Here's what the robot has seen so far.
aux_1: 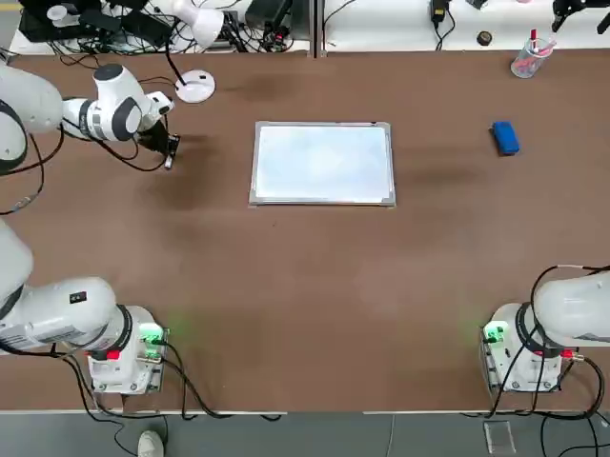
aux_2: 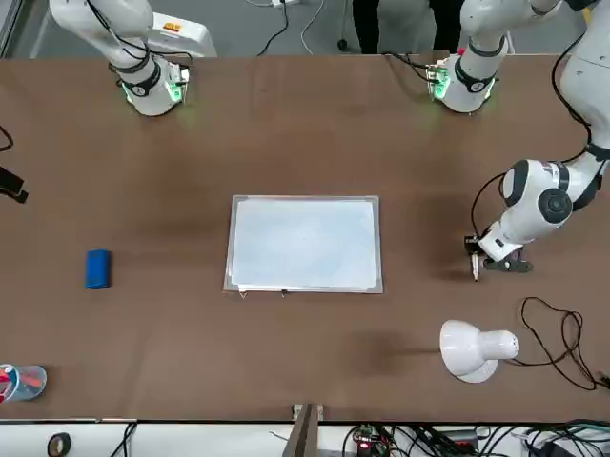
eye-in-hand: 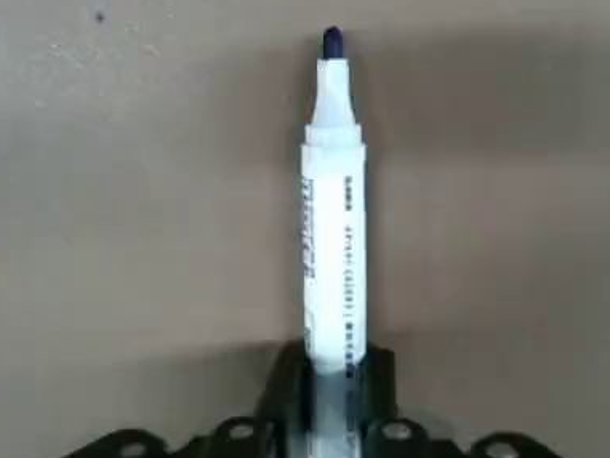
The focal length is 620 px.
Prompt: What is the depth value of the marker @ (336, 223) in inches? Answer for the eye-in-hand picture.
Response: 5.4

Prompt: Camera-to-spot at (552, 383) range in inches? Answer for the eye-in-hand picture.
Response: 6.1

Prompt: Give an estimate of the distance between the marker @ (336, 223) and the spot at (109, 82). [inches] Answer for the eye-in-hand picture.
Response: 2.5

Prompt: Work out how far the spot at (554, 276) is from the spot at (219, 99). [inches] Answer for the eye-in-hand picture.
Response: 3.6

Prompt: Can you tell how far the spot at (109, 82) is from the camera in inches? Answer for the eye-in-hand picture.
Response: 5.8

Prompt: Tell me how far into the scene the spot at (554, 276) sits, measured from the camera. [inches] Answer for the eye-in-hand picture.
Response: 5.9

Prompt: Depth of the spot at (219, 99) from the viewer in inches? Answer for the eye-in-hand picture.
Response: 5.7

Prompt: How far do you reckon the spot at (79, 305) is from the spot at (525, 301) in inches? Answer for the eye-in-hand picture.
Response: 4.3

